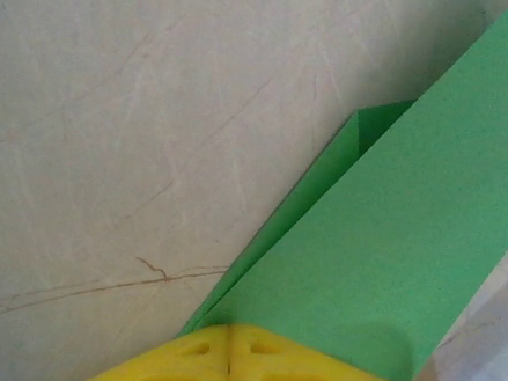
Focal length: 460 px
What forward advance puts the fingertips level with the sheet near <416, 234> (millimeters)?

16 millimeters

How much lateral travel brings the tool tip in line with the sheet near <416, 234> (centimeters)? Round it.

Right by 4 centimeters

